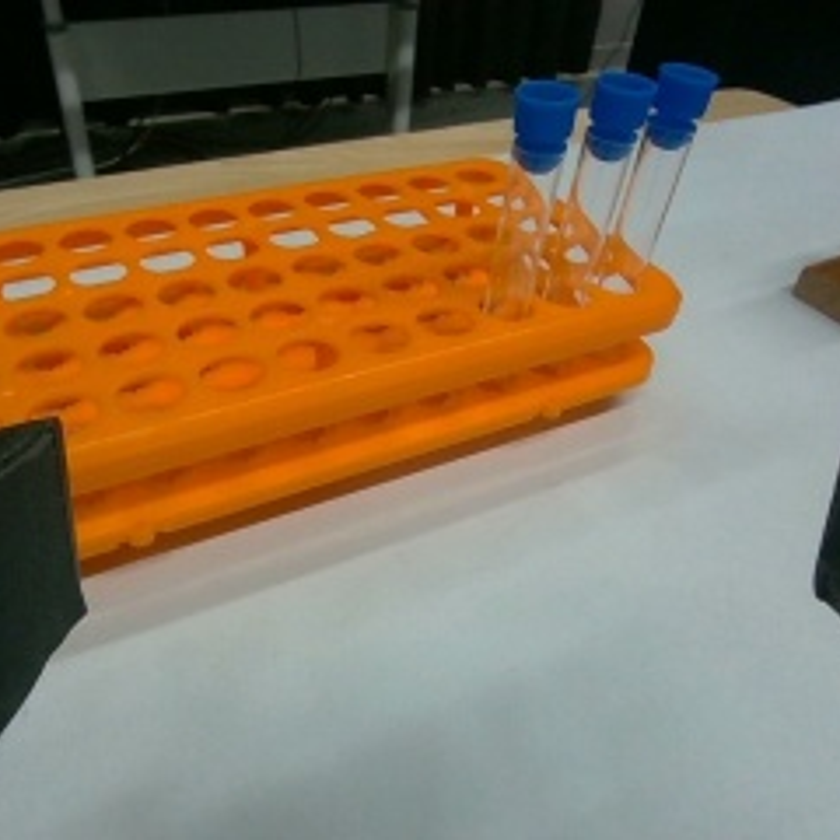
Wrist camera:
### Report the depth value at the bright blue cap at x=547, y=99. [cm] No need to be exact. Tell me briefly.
Roughly 20 centimetres from the viewpoint.

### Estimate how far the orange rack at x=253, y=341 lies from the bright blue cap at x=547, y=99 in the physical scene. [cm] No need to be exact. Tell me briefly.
About 10 centimetres, straight-line.

